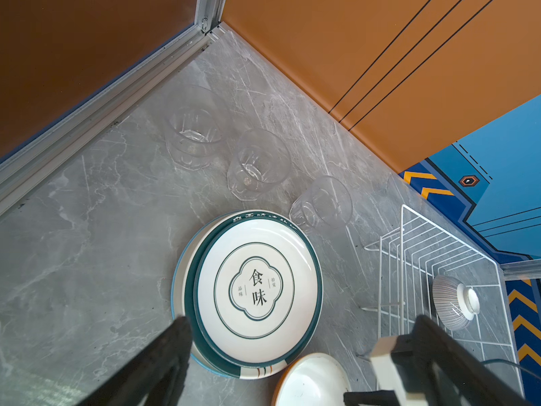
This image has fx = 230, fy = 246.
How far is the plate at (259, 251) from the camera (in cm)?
32.4
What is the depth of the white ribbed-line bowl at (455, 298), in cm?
48.1
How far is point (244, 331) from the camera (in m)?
0.291
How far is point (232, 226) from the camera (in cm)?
31.6
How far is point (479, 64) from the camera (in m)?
0.435
